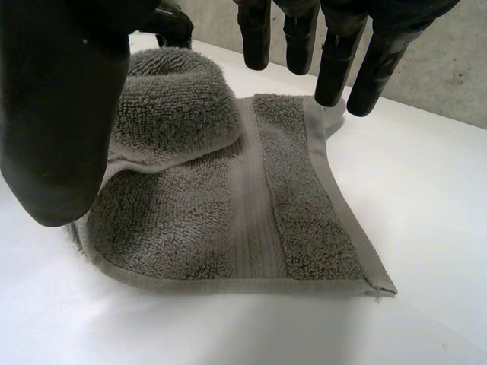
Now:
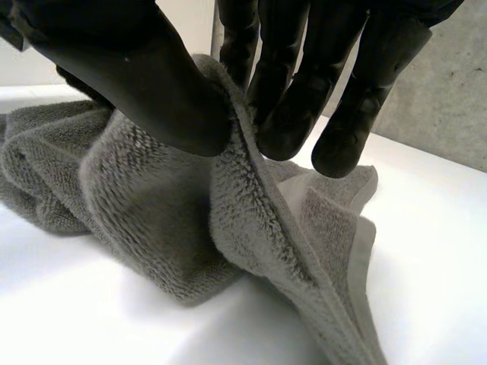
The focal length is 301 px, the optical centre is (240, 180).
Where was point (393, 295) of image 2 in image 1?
[365, 211]
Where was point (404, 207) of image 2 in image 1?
[372, 142]
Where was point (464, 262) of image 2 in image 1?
[428, 184]
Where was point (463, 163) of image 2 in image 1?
[425, 108]
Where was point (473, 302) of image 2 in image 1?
[436, 214]
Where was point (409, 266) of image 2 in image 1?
[378, 188]
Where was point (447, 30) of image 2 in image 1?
out of view
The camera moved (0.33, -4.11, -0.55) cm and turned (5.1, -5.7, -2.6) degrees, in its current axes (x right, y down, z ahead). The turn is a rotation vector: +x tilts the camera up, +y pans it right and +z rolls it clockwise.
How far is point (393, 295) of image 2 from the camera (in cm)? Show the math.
Match in image 1: (365, 211)
Lens distortion: small
With the camera's turn undone = (365, 211) rotated by (-5.1, 5.7, 2.6) degrees = (402, 247)
Disparity in y = 247 - 295 = -48 px
Pixels from centre = 247 - 180 = 67 px
Depth = (focal length * move down - pixels from centre * move ahead) / disparity = (301 * (-4.11) - 67 * (-0.55)) / (-48) = (-1237.11 - (-36.85)) / (-48) = -1200.26 / (-48) = 25.0 cm
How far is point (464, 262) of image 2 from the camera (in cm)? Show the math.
Match in image 1: (428, 184)
Lens distortion: small
With the camera's turn undone = (428, 184) rotated by (-5.1, 5.7, 2.6) degrees = (473, 222)
Disparity in y = 222 - 262 = -40 px
Pixels from centre = 222 - 180 = 42 px
Depth = (focal length * move down - pixels from centre * move ahead) / disparity = (301 * (-4.11) - 42 * (-0.55)) / (-40) = (-1237.11 - (-23.1)) / (-40) = -1214.01 / (-40) = 30.4 cm
